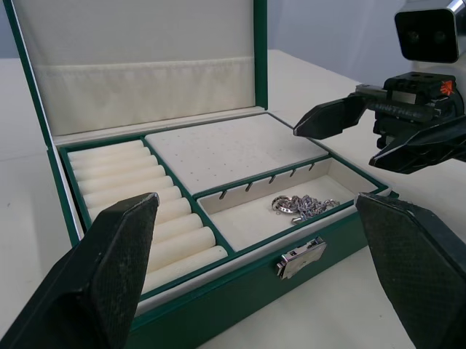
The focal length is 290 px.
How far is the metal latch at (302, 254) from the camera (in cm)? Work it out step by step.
Real span ≈ 3.5 cm
Edge pixels: (276, 272), (324, 241)
Span in the image = √((324 - 276)² + (272 - 241)²) = 57 px
Depth = focal length × real span / span in the image = 290 × 3.5 / 57 = 17.8 cm
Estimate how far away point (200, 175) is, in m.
0.22
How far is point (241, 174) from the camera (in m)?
0.23
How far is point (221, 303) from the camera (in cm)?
15.5
